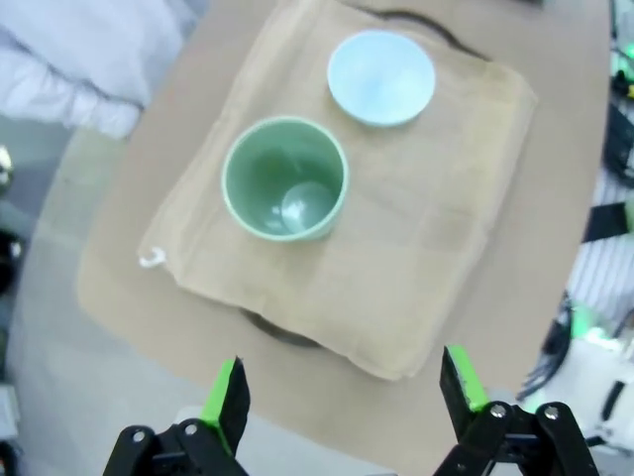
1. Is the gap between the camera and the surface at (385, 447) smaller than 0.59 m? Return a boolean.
true
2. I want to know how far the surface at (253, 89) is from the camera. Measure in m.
0.408 m
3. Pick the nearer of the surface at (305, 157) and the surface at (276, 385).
the surface at (305, 157)
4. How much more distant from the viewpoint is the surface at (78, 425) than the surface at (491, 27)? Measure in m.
0.877 m
